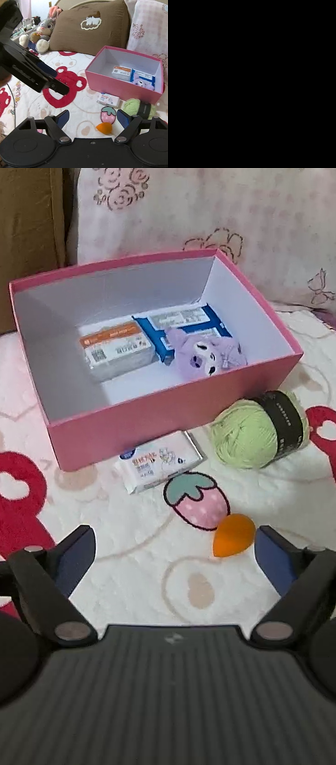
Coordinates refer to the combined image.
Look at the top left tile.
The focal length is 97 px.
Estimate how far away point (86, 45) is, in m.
0.534
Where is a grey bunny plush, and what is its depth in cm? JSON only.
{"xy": [44, 33], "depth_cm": 65.9}
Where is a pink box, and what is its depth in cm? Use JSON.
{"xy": [119, 89], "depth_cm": 32.5}
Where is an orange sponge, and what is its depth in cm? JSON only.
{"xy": [104, 128], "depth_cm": 28.7}
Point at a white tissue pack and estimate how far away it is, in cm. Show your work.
Location: (108, 99)
Edge pixels: (98, 97), (119, 103)
Size in pixels = √((119 - 98)² + (103 - 97)²) = 22 px
Actual size ≈ 8.4 cm
Depth = focal length × actual size / size in pixels = 97 × 8.4 / 22 = 37.0 cm
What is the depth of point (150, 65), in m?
0.387
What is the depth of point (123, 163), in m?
0.037
